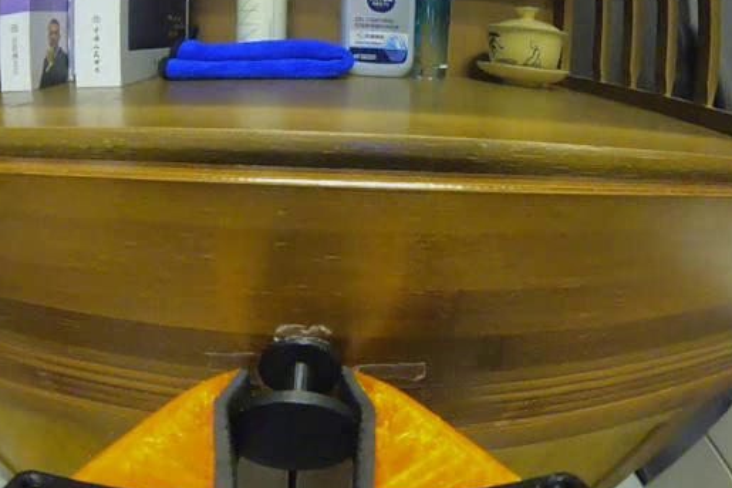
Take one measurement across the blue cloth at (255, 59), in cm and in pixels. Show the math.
Physical span ≈ 13.3 cm
Endpoints: (169, 59), (353, 59)
Span in pixels = 353 - 169 = 184 px
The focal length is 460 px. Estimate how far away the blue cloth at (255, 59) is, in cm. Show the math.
Distance from the camera = focal length × physical span / span in pixels = 460 × 13.3 / 184 = 33.2 cm
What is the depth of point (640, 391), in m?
0.154
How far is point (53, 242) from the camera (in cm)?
13.4
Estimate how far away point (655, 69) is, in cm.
27.6
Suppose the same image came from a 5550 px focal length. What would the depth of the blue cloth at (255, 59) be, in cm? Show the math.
Distance from the camera = focal length × physical span / span in pixels = 5550 × 13.3 / 184 = 401.2 cm
